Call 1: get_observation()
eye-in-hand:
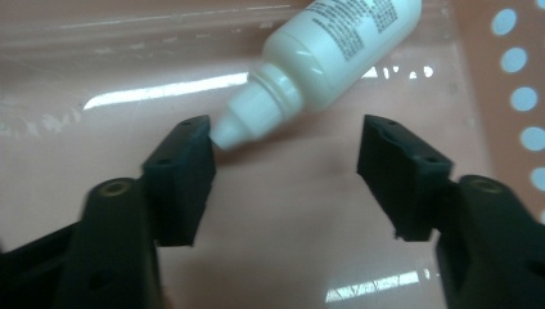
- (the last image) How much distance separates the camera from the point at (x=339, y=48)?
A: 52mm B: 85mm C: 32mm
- B
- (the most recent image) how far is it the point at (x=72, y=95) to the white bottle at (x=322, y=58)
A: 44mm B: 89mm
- B
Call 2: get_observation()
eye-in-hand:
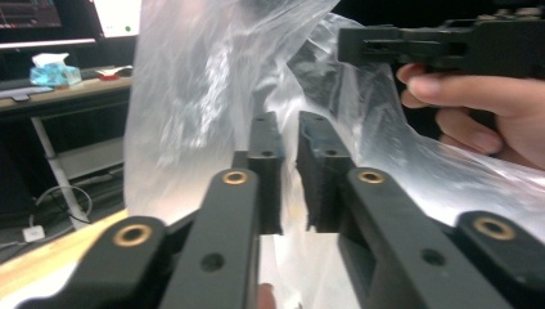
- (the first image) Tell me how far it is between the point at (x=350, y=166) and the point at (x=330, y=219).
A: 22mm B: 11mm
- A
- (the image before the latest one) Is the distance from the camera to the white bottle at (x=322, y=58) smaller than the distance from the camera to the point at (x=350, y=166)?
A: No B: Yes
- B
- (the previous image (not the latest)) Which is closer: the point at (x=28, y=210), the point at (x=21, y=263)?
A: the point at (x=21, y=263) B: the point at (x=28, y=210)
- A
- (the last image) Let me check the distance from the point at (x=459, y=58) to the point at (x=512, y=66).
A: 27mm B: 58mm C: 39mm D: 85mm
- A
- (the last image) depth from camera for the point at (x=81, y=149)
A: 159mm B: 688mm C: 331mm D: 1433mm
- D
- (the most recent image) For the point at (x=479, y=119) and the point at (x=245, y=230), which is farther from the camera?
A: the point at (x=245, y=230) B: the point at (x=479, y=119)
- B
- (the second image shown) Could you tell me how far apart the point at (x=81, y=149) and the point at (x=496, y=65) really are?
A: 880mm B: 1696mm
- B
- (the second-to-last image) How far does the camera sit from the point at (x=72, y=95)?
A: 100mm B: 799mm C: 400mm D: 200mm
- A
